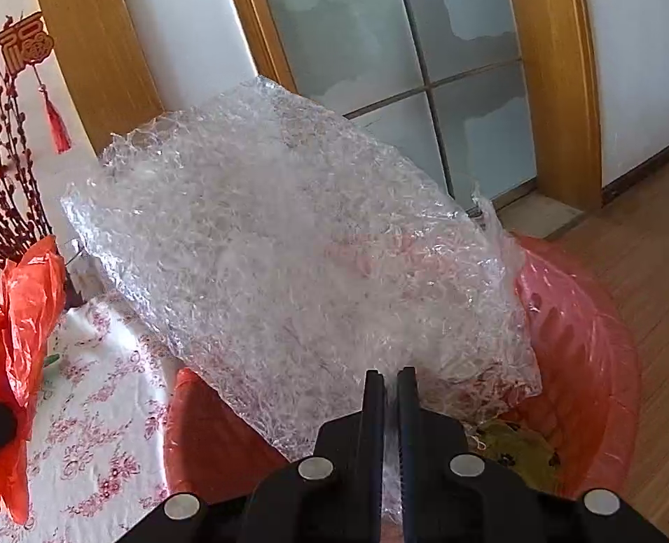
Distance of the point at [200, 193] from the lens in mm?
153mm
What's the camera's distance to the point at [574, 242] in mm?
1319mm
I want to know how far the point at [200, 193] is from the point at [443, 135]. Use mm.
1353mm
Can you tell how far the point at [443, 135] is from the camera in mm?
1369mm
